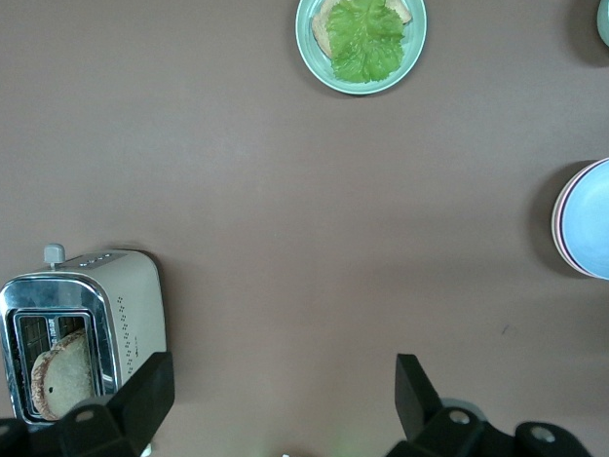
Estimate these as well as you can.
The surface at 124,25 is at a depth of 23.8 inches.
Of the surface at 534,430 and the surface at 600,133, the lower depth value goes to the surface at 534,430.
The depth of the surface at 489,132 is 23.9 inches.
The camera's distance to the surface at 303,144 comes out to 24.4 inches.
